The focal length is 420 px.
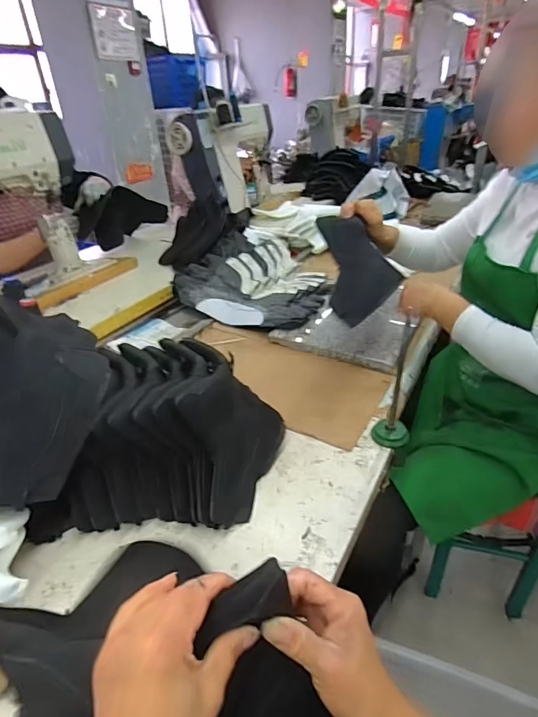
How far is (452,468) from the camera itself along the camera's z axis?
2.533ft

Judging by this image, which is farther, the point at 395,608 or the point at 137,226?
the point at 137,226

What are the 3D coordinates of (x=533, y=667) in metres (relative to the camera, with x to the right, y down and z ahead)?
(0.655, 0.766, 1.052)

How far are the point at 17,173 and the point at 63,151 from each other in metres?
0.159

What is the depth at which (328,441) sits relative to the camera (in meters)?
0.715

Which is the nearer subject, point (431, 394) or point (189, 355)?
point (189, 355)

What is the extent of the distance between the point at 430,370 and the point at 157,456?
0.717 m

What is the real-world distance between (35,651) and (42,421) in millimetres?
313

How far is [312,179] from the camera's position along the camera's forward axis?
6.721 ft

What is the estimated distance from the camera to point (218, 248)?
122.3 cm

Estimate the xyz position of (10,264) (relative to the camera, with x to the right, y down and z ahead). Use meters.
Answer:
(-0.795, -0.291, 1.307)

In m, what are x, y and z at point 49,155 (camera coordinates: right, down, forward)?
(-0.574, -0.530, 1.109)

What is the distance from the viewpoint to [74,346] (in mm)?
629

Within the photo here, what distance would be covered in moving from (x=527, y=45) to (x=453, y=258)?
0.417 meters

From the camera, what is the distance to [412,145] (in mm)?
2504

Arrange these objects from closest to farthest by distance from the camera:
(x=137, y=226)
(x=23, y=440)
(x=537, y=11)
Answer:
(x=23, y=440), (x=537, y=11), (x=137, y=226)

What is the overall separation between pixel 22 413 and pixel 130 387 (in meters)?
0.144

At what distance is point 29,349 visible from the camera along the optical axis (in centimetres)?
54.2

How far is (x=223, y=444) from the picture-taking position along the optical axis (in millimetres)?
595

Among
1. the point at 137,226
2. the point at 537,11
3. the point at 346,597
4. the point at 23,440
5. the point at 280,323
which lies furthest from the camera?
the point at 137,226

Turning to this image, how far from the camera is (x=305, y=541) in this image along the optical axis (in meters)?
0.566

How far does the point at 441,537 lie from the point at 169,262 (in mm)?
1022

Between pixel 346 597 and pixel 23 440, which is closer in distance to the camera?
pixel 346 597
